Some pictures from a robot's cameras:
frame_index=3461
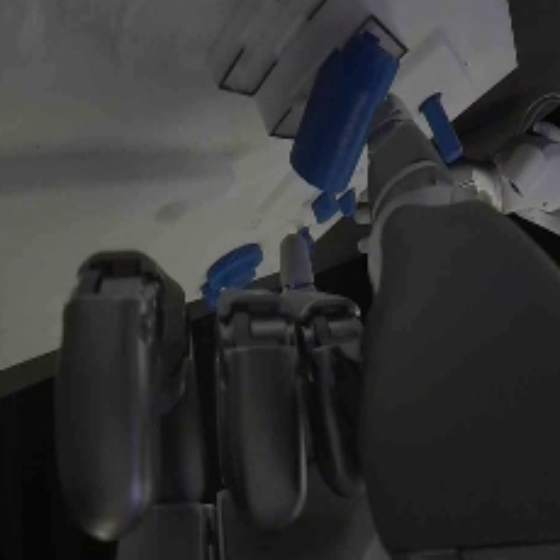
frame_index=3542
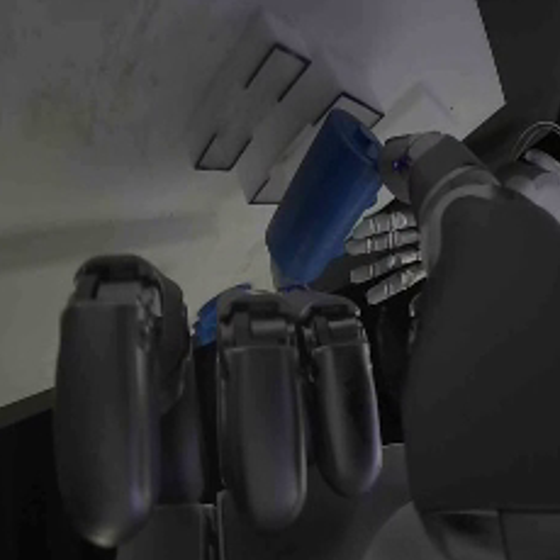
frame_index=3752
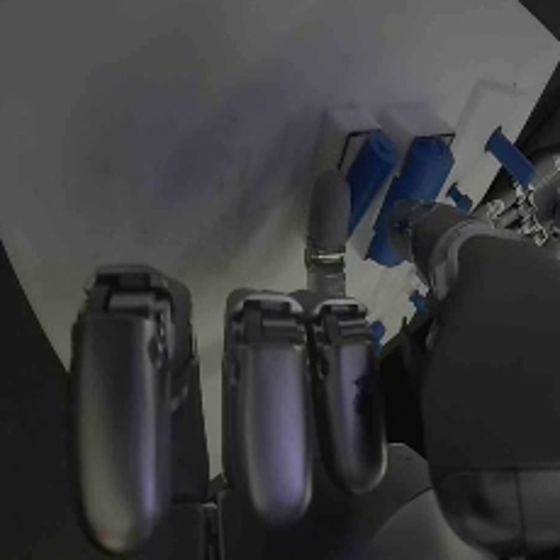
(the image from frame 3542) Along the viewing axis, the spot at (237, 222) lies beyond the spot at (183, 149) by 8.0 cm.
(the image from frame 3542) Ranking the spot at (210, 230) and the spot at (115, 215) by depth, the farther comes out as the spot at (210, 230).
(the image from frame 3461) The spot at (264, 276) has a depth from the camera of 46.4 cm.
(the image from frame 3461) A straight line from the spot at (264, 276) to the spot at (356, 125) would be 34.5 cm long.
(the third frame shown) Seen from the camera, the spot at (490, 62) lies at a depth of 15.3 cm.
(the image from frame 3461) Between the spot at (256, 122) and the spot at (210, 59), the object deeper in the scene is the spot at (256, 122).
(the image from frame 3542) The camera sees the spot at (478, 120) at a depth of 26.4 cm.
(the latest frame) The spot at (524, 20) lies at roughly 14.2 cm from the camera.
